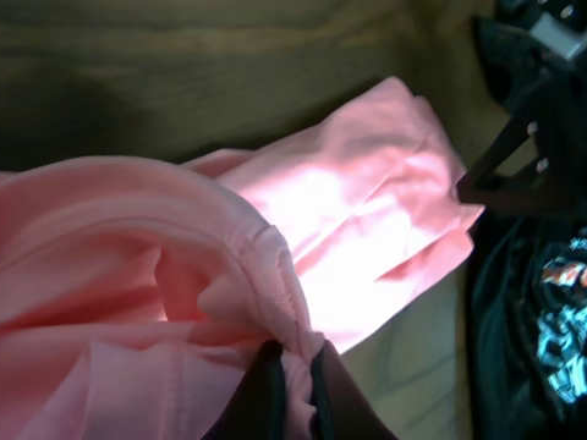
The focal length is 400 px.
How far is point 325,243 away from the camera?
20.8 cm

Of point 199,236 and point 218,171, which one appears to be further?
point 218,171

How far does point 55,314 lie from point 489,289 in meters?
0.277

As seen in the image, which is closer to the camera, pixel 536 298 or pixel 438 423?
pixel 438 423

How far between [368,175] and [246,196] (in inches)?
2.90

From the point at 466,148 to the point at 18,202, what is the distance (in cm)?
30.8

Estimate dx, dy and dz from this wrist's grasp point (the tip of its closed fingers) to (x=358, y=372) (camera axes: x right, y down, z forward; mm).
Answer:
(39, 56, 139)

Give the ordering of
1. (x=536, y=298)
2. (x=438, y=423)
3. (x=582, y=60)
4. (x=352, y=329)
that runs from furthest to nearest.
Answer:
(x=536, y=298)
(x=438, y=423)
(x=352, y=329)
(x=582, y=60)

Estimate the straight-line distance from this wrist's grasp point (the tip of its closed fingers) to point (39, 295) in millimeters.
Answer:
95

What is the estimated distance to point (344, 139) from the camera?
0.221 meters

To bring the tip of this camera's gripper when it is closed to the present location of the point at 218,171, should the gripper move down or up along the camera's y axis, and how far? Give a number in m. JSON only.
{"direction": "up", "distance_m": 0.059}

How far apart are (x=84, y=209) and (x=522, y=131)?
0.690 ft

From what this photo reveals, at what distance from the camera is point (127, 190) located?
12.9 centimetres

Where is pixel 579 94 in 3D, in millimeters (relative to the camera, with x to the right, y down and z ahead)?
(132, -58, 181)

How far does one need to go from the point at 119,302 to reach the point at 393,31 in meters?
0.272

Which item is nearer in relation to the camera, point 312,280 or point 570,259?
point 312,280

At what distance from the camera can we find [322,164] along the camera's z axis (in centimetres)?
20.6

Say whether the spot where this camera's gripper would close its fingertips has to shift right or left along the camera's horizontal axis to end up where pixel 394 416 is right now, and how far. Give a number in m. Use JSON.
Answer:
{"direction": "right", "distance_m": 0.062}

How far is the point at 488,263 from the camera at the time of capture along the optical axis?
11.65 inches

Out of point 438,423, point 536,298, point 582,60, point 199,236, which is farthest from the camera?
point 536,298

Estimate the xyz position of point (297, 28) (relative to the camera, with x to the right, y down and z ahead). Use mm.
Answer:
(3, -123, 254)

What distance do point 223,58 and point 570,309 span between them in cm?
34.3

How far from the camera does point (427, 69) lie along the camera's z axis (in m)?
0.315

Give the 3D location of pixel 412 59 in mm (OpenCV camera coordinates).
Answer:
(93, -126, 308)

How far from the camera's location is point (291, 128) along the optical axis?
9.40 inches

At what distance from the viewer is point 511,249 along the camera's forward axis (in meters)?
0.304

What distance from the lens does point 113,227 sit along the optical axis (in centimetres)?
13.2
